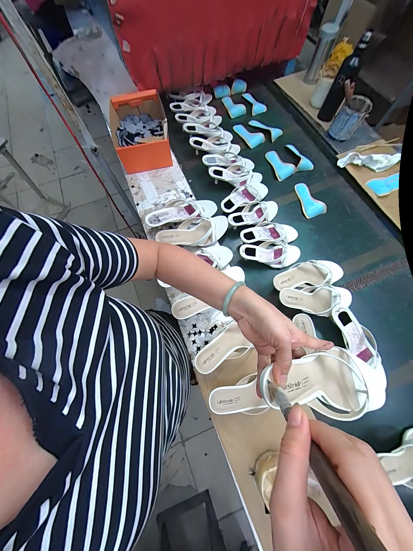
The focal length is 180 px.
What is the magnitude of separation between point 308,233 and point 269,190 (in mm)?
240

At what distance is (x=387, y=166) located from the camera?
2.542ft

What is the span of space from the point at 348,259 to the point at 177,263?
656 millimetres

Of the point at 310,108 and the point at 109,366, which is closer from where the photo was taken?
the point at 109,366

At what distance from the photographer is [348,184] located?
0.795 meters

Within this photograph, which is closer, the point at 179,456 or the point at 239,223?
the point at 239,223

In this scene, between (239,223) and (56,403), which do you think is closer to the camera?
(56,403)

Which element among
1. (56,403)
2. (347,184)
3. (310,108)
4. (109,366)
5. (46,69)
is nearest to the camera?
(56,403)

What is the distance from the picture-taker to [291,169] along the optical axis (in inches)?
31.92

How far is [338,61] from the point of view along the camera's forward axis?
0.850 metres

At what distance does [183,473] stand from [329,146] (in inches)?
75.63

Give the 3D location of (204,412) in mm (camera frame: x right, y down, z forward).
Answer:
(-11, 863, 1155)

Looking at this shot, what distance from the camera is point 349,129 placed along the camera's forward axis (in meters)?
0.809

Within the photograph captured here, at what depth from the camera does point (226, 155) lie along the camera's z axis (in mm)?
813

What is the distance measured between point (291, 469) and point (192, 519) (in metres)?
1.444

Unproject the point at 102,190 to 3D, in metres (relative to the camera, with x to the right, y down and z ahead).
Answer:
(-1.087, -0.894, 1.919)

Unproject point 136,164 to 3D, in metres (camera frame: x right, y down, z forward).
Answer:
(-0.291, -0.460, 0.759)

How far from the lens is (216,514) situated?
3.272ft

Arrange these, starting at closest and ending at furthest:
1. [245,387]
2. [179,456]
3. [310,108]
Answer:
[245,387]
[310,108]
[179,456]

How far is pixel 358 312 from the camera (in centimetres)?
59.8

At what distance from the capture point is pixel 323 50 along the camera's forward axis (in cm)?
97.6

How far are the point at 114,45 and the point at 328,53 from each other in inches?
44.03

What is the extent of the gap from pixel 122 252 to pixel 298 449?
0.270 metres
